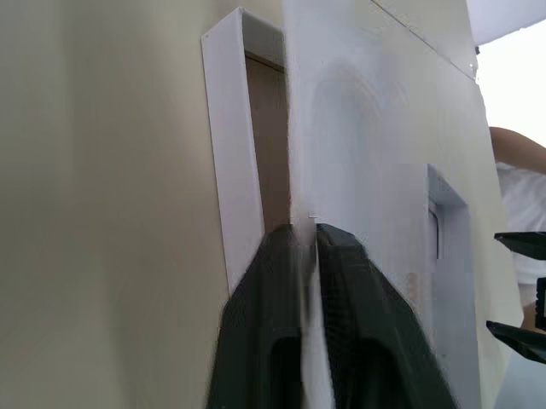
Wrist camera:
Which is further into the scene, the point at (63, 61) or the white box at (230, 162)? white box at (230, 162)
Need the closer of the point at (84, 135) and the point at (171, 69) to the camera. point at (84, 135)
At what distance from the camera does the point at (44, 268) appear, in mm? 82
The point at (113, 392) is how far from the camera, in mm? 89
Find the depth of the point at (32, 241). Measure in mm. 81
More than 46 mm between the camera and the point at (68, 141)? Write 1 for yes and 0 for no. 1
